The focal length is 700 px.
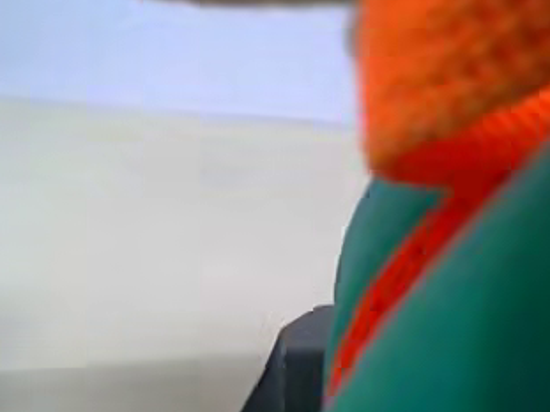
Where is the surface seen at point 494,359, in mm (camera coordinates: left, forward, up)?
(-17, 51, -12)

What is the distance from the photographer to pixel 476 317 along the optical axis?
5.2 cm

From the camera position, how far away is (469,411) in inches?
2.01

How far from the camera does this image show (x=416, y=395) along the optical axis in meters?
0.054

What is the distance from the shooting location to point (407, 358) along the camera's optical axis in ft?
0.184

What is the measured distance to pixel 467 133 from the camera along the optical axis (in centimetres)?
6.4

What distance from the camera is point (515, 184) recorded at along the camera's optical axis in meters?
0.056

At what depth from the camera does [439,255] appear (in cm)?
6.0

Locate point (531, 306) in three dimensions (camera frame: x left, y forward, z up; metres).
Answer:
(-0.019, 0.050, -0.007)

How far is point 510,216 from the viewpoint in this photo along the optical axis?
5.4 centimetres

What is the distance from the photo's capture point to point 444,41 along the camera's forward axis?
0.203 ft
